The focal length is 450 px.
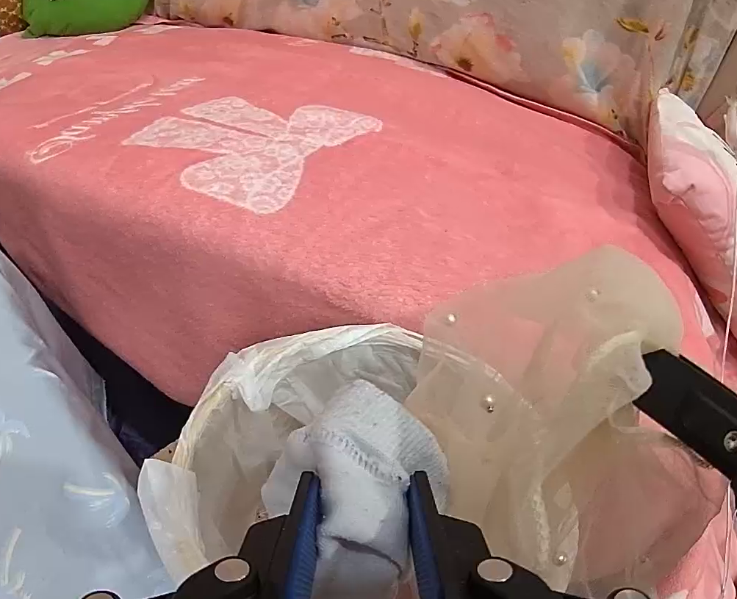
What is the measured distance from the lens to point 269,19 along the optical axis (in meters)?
0.87

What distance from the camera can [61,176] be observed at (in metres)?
0.37

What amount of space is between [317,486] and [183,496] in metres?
0.15

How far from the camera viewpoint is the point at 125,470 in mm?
239

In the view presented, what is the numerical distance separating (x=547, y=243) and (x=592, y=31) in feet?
1.78

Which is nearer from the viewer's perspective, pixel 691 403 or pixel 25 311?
pixel 691 403

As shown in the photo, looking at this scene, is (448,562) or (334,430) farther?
(334,430)

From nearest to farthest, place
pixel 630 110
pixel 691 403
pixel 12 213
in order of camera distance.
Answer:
pixel 691 403 < pixel 12 213 < pixel 630 110

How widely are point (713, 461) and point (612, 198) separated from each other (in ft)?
1.87

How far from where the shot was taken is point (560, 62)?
71.1 centimetres

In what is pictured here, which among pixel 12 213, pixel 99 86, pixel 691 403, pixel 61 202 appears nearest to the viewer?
pixel 691 403

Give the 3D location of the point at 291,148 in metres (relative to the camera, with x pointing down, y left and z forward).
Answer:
(-0.162, 0.080, 0.457)

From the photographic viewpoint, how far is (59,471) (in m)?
0.21

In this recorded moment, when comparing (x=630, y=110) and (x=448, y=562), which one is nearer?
(x=448, y=562)

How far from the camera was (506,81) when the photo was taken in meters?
0.79

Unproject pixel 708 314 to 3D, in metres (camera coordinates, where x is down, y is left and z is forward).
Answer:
(0.000, -0.503, 0.534)

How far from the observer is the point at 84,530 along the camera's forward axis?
19.3 centimetres

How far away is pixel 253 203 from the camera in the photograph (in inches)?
14.52

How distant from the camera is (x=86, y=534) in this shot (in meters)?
0.19

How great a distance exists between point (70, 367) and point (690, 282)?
0.76 metres

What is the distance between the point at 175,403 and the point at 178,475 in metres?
0.31

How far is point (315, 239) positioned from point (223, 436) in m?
0.17

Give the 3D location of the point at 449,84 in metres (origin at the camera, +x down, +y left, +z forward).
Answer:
(-0.396, -0.144, 0.751)
